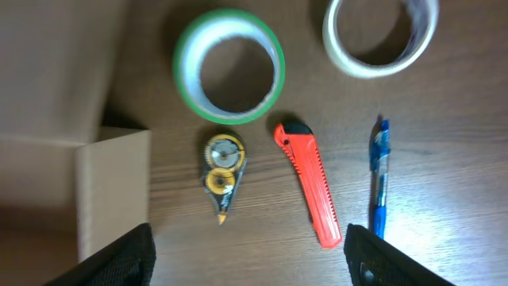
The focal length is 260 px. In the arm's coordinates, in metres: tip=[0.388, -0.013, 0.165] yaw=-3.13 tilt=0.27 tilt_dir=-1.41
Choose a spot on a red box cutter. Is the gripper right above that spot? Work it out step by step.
Red box cutter: pixel (295, 139)
Where the gripper would land: (259, 148)
Offset right in the picture ≈ 0.035 m
Offset up in the picture ≈ 0.012 m
Picture right, in the arm's axes = (cos(yaw), sin(yaw)) = (cos(-3.13), sin(-3.13)) = (-1.000, -0.012)
Picture up, in the arm's axes = (-sin(yaw), cos(yaw)) = (0.012, -1.000)
Move = offset right * picture right + offset up * picture up = 0.035 * (-1.000, -0.012) + 0.012 * (0.012, -1.000) = (-0.035, -0.012) m
New position = tip + move = (0.388, -0.013) + (-0.035, -0.012) = (0.353, -0.025) m
Distance to move = sqrt((-0.035)^2 + (-0.012)^2) = 0.037 m
Lined up (within 0.02 m)? 0.037 >= 0.02, so no
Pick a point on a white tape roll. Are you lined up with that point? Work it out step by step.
White tape roll: pixel (341, 56)
Where the gripper would land: (259, 148)
Offset right in the picture ≈ 0.072 m
Offset up in the picture ≈ 0.087 m
Picture right, in the arm's axes = (cos(yaw), sin(yaw)) = (cos(-3.13), sin(-3.13)) = (-1.000, -0.012)
Picture up, in the arm's axes = (-sin(yaw), cos(yaw)) = (0.012, -1.000)
Move = offset right * picture right + offset up * picture up = 0.072 * (-1.000, -0.012) + 0.087 * (0.012, -1.000) = (-0.071, -0.088) m
New position = tip + move = (0.388, -0.013) + (-0.071, -0.088) = (0.317, -0.101) m
Distance to move = sqrt((-0.071)^2 + (-0.088)^2) = 0.113 m
Lined up (within 0.02 m)? 0.113 >= 0.02, so no
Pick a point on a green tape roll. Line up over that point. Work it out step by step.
Green tape roll: pixel (225, 24)
Where the gripper would land: (259, 148)
Offset right in the picture ≈ -0.029 m
Offset up in the picture ≈ 0.111 m
Picture right, in the arm's axes = (cos(yaw), sin(yaw)) = (cos(-3.13), sin(-3.13)) = (-1.000, -0.012)
Picture up, in the arm's axes = (-sin(yaw), cos(yaw)) = (0.012, -1.000)
Move = offset right * picture right + offset up * picture up = -0.029 * (-1.000, -0.012) + 0.111 * (0.012, -1.000) = (0.030, -0.111) m
New position = tip + move = (0.388, -0.013) + (0.030, -0.111) = (0.418, -0.124) m
Distance to move = sqrt(0.030^2 + (-0.111)^2) = 0.115 m
Lined up to begin with (within 0.02 m)? 0.115 >= 0.02, so no
